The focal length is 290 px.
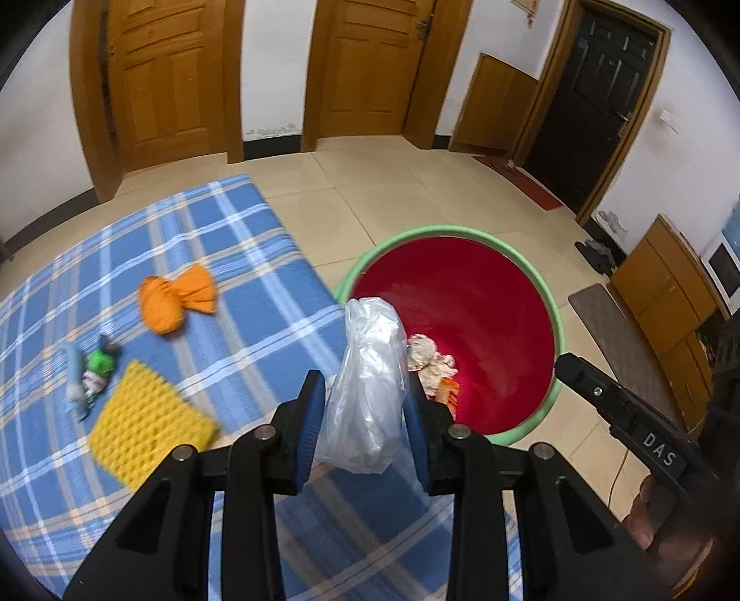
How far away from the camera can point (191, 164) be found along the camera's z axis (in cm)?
134.7

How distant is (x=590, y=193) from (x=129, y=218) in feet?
8.742

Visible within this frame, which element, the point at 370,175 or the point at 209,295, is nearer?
the point at 209,295

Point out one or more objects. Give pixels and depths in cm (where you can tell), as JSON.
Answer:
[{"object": "blue plaid tablecloth", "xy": [241, 259], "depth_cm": 22.6}, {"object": "clear plastic bag", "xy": [370, 384]}, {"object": "yellow sponge", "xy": [146, 428], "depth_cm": 11.9}, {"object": "orange wrapper", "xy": [447, 391], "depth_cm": 42.9}]

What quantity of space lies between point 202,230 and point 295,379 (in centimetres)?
18.3

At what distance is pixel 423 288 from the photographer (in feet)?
1.266

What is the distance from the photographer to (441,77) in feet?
4.664

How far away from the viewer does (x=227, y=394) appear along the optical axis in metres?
0.158

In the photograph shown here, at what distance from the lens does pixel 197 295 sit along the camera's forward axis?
184 mm

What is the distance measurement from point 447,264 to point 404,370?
26.5 cm

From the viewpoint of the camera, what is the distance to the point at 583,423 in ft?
2.510

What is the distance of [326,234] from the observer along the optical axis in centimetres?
111.0

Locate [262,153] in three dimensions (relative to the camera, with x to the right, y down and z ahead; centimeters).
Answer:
(-61.6, -90.4, 143.5)

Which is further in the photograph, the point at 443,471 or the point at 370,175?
the point at 370,175

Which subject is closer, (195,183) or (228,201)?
(228,201)

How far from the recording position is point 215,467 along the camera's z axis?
62 millimetres

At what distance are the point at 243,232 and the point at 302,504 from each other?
0.231 m

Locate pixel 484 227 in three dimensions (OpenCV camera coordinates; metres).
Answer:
(0.608, -0.404, 1.343)
